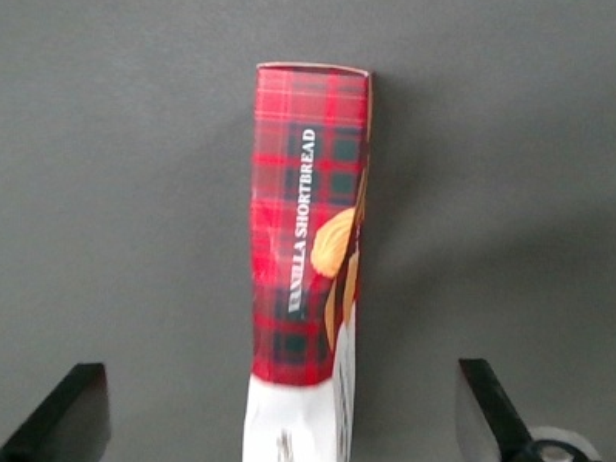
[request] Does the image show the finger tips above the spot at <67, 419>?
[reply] yes
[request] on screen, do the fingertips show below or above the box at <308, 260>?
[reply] below
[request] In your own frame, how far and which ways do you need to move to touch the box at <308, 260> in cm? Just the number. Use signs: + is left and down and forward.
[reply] (-0.7, -1.2, +5.7)
